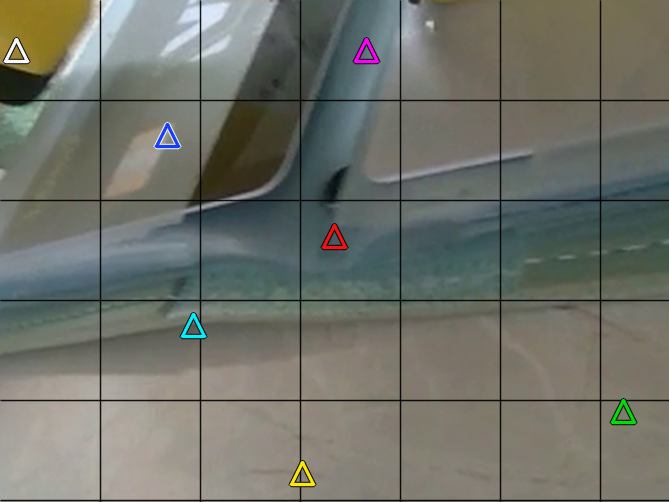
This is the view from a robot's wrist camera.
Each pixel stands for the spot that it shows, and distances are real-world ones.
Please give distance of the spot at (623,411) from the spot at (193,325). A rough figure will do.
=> I'd say 56 millimeters.
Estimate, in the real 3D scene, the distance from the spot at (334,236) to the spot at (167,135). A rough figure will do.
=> 32 millimeters or so.
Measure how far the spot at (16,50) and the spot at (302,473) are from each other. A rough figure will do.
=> Around 74 millimeters.
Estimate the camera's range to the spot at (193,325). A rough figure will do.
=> I'd say 103 millimeters.
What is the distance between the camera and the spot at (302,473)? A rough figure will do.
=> Roughly 79 millimeters.
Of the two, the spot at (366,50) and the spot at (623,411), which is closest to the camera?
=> Should be the spot at (623,411).
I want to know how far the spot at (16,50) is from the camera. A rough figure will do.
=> Maybe 117 millimeters.
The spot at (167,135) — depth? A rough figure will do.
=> Depth: 109 millimeters.
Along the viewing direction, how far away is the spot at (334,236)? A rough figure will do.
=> Estimated at 89 millimeters.
